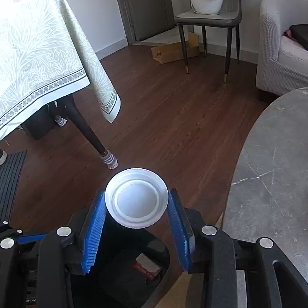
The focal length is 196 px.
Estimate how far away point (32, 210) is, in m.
0.77
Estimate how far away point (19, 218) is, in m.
0.74
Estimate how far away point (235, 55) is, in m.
1.38
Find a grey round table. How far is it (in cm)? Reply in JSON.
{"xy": [280, 183], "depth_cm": 12.4}
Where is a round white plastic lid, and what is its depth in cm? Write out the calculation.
Pixel: (135, 202)
Endpoints: (136, 168), (136, 229)
Size in the image = 229 − 168 = 61 px
Physical size ≈ 4.0 cm
Depth = focal length × physical size ÷ size in the image = 196 × 4.0 ÷ 61 = 12.9 cm
